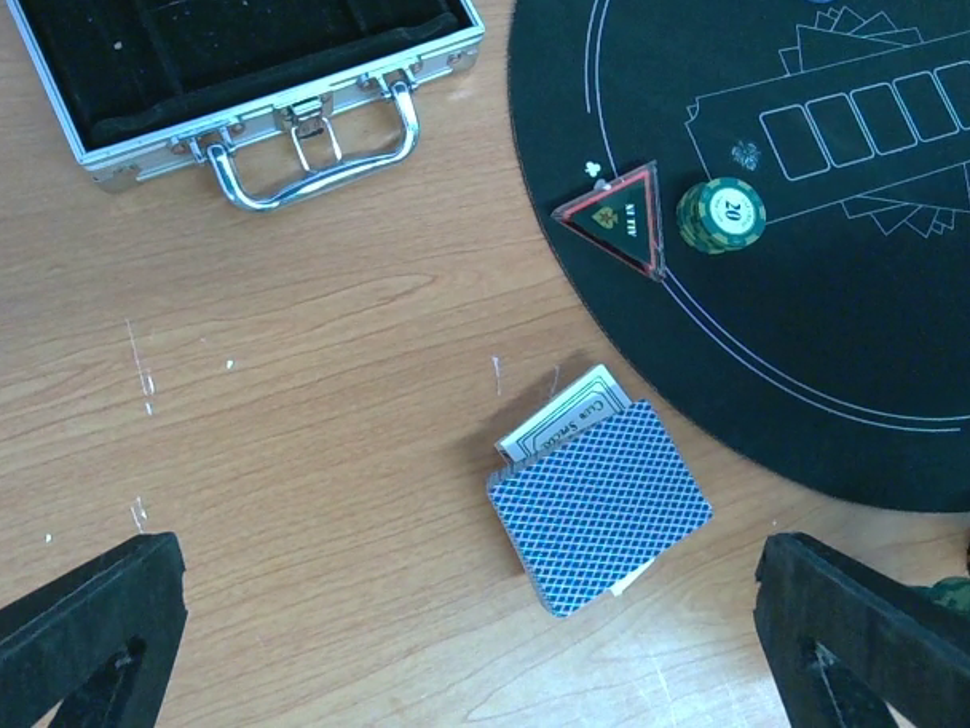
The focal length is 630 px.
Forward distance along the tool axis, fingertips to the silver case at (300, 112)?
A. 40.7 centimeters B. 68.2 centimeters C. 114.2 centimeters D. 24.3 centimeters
D.
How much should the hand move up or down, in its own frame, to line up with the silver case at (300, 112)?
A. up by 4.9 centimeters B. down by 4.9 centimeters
A.
